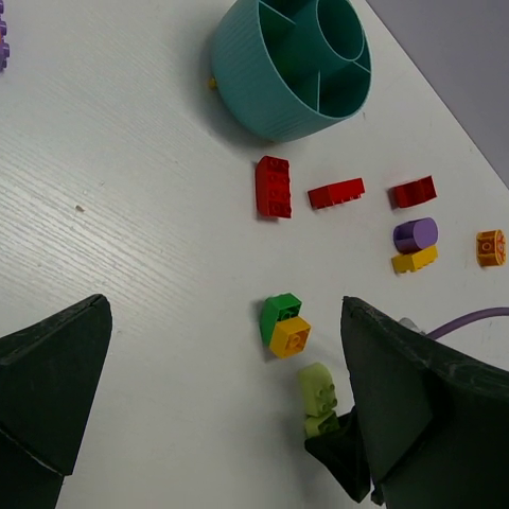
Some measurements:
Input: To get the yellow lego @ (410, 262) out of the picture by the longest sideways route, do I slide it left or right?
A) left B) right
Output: A
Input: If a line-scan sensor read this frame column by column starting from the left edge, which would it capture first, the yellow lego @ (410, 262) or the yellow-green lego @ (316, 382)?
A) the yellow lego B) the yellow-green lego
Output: B
